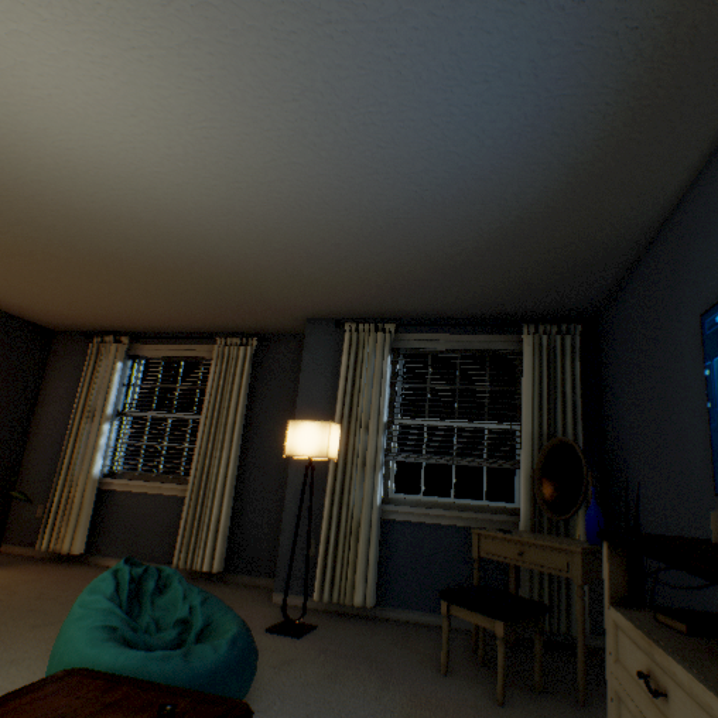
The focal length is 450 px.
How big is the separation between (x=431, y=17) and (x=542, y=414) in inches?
108

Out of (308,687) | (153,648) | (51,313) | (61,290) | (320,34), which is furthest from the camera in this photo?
(51,313)

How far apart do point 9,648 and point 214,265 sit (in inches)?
102

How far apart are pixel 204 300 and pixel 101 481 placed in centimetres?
236

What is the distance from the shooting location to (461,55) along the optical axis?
5.29 ft

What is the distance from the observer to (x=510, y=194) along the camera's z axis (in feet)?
7.51

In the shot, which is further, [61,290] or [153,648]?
[61,290]

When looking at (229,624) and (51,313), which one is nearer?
(229,624)

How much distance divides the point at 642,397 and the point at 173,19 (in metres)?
2.82

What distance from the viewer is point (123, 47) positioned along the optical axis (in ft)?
5.78

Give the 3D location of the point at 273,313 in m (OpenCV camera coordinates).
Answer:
(-0.79, -0.42, 4.33)

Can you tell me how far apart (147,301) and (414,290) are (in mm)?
2544

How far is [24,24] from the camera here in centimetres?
173

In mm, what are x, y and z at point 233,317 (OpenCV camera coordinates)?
(-1217, -399, 4565)

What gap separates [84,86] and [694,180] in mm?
2669

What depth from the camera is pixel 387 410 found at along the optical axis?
3959 mm

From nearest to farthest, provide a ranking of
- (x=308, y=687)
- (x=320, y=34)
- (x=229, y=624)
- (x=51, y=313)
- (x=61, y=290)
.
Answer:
(x=320, y=34), (x=229, y=624), (x=308, y=687), (x=61, y=290), (x=51, y=313)

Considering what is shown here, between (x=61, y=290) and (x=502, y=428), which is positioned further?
(x=61, y=290)

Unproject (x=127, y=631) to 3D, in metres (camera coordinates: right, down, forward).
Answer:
(-0.95, 1.13, 1.89)

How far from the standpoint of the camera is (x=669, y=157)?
6.33 feet

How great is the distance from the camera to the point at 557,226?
2.51 m

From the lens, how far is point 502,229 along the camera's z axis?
2597 millimetres

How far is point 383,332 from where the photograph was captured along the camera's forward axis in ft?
13.6
